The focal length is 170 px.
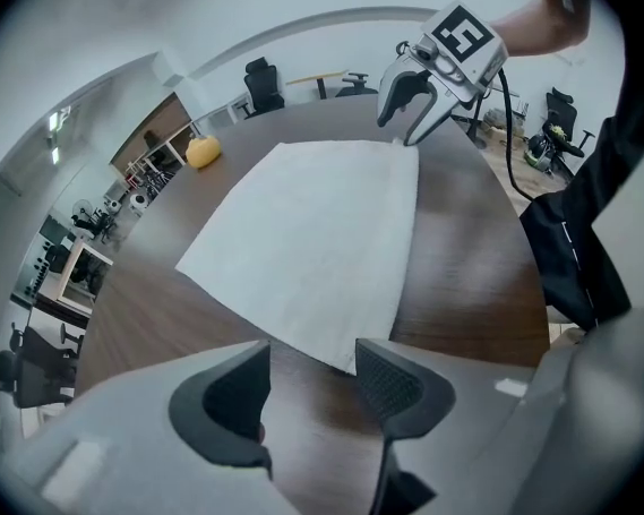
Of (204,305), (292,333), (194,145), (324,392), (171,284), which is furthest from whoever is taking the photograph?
(194,145)

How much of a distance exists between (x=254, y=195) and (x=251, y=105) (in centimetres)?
293.8

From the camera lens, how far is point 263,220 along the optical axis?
0.20 meters

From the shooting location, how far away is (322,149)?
0.27 m

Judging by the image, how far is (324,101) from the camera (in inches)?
18.27

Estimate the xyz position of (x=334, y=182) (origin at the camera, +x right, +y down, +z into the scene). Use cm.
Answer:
(1.7, -9.8, 21.4)

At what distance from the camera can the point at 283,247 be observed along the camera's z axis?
0.579ft

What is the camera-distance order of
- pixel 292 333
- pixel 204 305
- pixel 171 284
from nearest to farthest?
pixel 292 333
pixel 204 305
pixel 171 284

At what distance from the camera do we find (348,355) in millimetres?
115

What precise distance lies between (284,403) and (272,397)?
0.01 metres

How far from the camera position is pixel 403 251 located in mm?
147

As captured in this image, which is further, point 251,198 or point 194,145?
point 194,145

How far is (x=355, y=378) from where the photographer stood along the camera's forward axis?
0.11 m

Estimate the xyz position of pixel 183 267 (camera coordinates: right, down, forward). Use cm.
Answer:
(-19.1, 1.4, 19.5)

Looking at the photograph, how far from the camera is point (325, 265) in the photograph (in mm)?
156

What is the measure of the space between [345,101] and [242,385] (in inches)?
26.24

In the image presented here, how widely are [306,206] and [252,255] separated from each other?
0.09 meters

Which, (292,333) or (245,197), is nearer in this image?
(292,333)

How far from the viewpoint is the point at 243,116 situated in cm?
202.0

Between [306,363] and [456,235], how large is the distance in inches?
6.97

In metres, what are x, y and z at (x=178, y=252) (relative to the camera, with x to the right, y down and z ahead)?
(-0.222, -0.007, 0.213)

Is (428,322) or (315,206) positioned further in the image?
(315,206)

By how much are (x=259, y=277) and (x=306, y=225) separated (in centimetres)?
7.5
